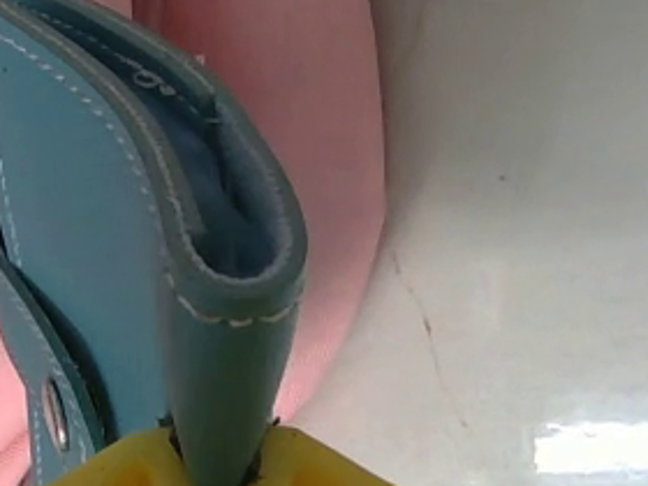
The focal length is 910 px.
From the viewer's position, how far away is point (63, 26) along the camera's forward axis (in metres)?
0.103

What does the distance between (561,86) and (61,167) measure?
0.331 ft

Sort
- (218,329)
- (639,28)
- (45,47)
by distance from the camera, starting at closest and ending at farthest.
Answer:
1. (218,329)
2. (45,47)
3. (639,28)

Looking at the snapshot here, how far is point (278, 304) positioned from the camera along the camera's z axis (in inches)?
2.84

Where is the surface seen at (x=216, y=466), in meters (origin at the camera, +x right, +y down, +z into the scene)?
(-0.010, 0.019, 0.081)

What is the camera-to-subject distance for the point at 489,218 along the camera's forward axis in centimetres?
19.0

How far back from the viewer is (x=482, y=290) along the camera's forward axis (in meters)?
0.197

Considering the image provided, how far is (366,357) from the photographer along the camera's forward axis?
22.4 centimetres

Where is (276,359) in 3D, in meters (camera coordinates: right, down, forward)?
(-0.004, 0.010, 0.076)

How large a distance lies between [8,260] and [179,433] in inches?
2.55

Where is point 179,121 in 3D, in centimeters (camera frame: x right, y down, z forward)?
(-1.5, -1.3, 9.2)

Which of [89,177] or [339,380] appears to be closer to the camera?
[89,177]

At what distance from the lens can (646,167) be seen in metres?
0.167

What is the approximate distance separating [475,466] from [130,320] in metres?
0.128

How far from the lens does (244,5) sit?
0.585 feet

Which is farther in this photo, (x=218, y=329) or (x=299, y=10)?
(x=299, y=10)

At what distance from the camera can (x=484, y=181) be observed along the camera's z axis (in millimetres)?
188

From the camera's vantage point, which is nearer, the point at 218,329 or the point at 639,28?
the point at 218,329

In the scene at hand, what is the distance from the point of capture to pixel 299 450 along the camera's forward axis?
0.088 metres

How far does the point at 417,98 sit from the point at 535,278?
4.3 cm

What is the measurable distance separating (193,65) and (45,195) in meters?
0.034

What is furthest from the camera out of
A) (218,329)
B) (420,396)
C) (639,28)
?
(420,396)

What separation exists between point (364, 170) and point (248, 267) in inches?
4.52
